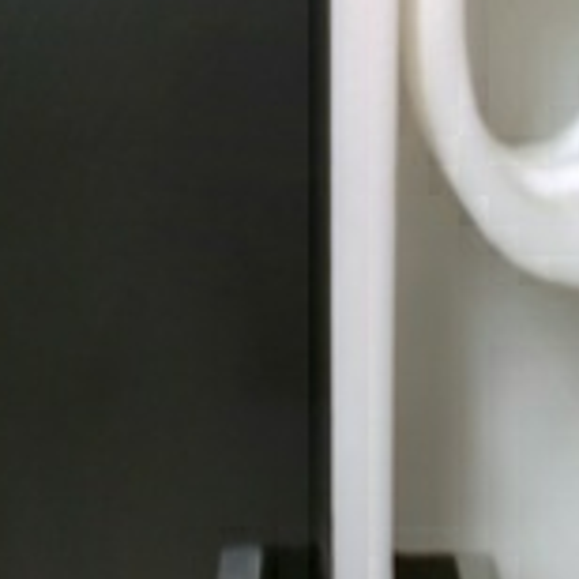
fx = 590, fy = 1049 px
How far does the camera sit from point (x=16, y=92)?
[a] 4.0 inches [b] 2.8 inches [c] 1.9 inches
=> [a]
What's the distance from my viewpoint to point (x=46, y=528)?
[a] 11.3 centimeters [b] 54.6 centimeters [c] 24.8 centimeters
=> [a]
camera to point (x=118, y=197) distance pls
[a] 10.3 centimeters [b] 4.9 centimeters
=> [a]
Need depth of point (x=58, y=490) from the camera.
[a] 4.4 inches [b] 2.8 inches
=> [a]
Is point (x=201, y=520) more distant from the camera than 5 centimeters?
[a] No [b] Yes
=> [b]
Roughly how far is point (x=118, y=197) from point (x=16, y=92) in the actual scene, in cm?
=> 1.9 centimeters
